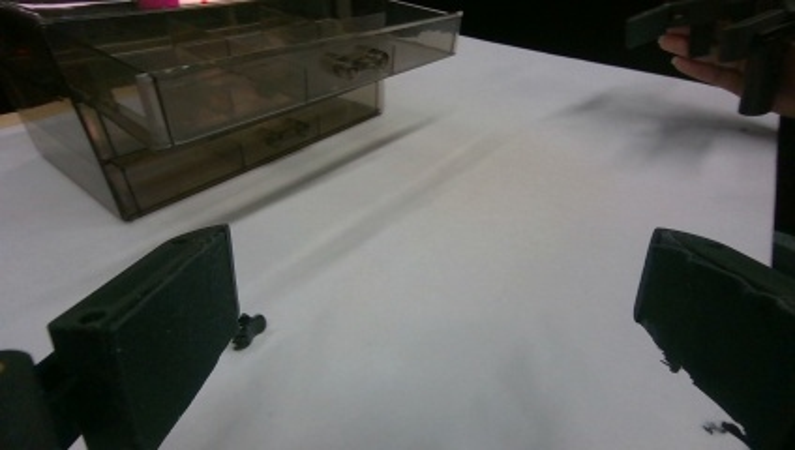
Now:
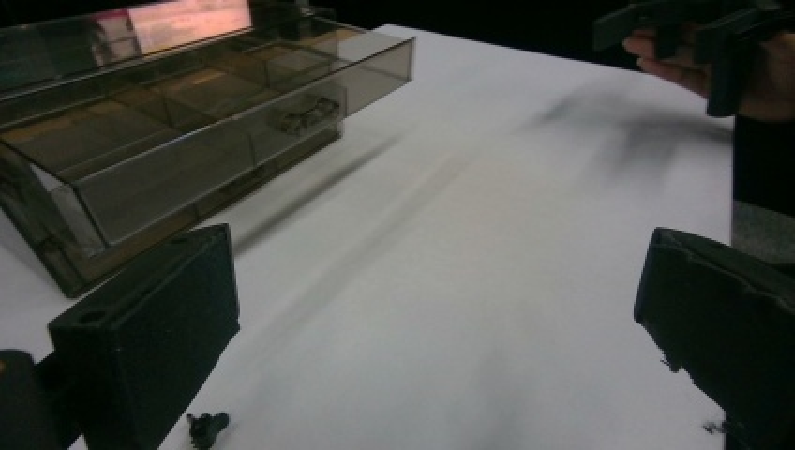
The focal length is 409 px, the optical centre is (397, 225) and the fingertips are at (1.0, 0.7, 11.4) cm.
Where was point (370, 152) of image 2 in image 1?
[409, 127]
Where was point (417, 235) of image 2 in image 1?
[451, 196]
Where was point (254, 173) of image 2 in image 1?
[299, 131]
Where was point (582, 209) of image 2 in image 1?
[613, 186]
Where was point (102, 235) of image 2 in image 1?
[170, 131]
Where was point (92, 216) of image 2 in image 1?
[165, 110]
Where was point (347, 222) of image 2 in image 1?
[384, 180]
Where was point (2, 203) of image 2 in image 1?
[82, 118]
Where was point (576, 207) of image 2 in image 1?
[607, 184]
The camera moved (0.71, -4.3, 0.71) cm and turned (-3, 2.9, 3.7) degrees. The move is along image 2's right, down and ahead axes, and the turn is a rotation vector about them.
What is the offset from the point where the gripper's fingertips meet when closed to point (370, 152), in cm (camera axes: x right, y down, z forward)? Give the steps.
Same point in image 1: (409, 127)
Lens distortion: small
With the camera's turn undone = (409, 127) rotated by (3, -2.9, -3.7) degrees = (381, 104)
Shift in y = 104 − 152 = -48 px
Pixels from centre = 104 − 225 = -121 px
Depth = (focal length × move down − pixels from centre × move ahead) ÷ shift = (409 × (-4.3) − (-121) × 0.71) ÷ (-48) = (-1758.7 − (-85.91)) ÷ (-48) = -1672.79 ÷ (-48) = 34.8 cm
Right of the camera = (x − centre x) × depth ÷ focal length = (370 − 397) × 34.8 ÷ 409 = -2.3 cm
Down from the camera = (y − centre y) × depth ÷ focal length = (152 − 225) × 34.8 ÷ 409 = -6.2 cm
Offset = (right, down, depth) − fingertips = (-2.3, -6.2, 34.8) − (1.0, 0.7, 11.4) = (-3.3, -6.9, 23.4) cm
If I closed now, would that point be between the fingertips? no
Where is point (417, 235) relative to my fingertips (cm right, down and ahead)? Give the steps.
Same point in image 1: (451, 196)
Lens distortion: small
With the camera's turn undone = (451, 196) rotated by (3, -2.9, -3.7) degrees = (428, 172)
Shift in y = 172 − 235 = -63 px
Pixels from centre = 172 − 225 = -53 px
Depth = (focal length × move down − pixels from centre × move ahead) ÷ shift = (409 × (-4.3) − (-53) × 0.71) ÷ (-63) = (-1758.7 − (-37.63)) ÷ (-63) = -1721.07 ÷ (-63) = 27.3 cm
Right of the camera = (x − centre x) × depth ÷ focal length = (417 − 397) × 27.3 ÷ 409 = 1.3 cm
Down from the camera = (y − centre y) × depth ÷ focal length = (235 − 225) × 27.3 ÷ 409 = 0.7 cm
Offset = (right, down, depth) − fingertips = (1.3, 0.7, 27.3) − (1.0, 0.7, 11.4) = (0.3, 0.0, 15.9) cm
If I closed now, would that point be between the fingertips? no
